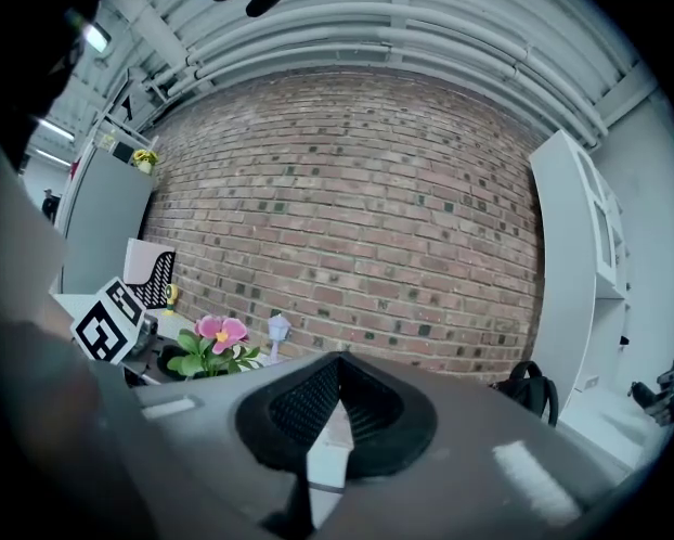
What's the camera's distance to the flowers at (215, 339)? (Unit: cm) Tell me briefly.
Roughly 15.4 cm from the viewpoint.

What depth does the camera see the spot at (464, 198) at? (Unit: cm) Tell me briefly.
Roughly 53.8 cm.

